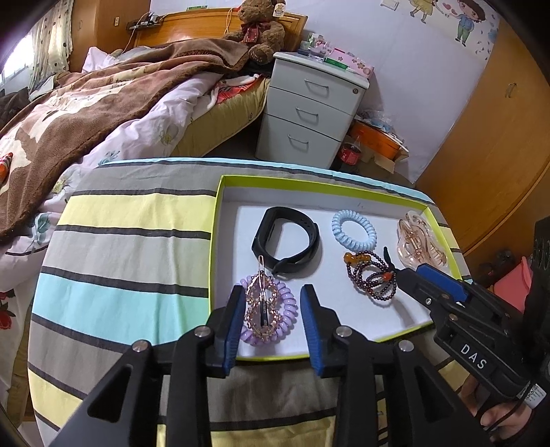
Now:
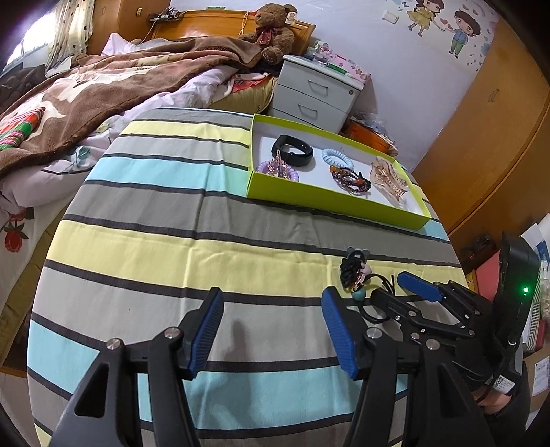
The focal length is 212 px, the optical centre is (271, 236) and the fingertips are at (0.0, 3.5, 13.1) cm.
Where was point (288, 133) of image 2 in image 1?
[279, 198]
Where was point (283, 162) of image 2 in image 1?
[270, 277]
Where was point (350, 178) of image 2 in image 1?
[373, 275]
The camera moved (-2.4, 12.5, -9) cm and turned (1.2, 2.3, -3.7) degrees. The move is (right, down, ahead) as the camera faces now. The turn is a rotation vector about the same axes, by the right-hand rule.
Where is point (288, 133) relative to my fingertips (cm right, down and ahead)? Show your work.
Match in image 1: (279, 198)
Lens distortion: too large to triangulate
Depth ≈ 30.2 cm
Right of the camera ≈ 2.6 cm
Down from the camera ≈ -16.1 cm
Offset = (right, down, depth) - fingertips = (2.6, -16.1, 30.2) - (0.0, 3.5, 13.1) = (2.6, -19.6, 17.1) cm
Between the fingers? no
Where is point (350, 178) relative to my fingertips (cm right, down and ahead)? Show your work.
Match in image 1: (373, 275)
Lens distortion: small
Without the rotation = (373, 275) rotated by (-1.2, -2.3, 3.7) degrees = (360, 285)
Parallax in y = 285 - 178 = 107 px
Pixels from centre = 285 - 236 = 49 px
Depth = (focal length * move down - pixels from centre * move ahead) / parallax = (212 * 12.5 - 49 * (-9)) / 107 = (2650 - (-441)) / 107 = 3091 / 107 = 28.9 cm
Right of the camera ≈ 11.6 cm
Down from the camera ≈ -8.5 cm
Offset = (right, down, depth) - fingertips = (11.6, -8.5, 28.9) - (0.0, 3.5, 13.1) = (11.6, -12.0, 15.8) cm
Between the fingers? no
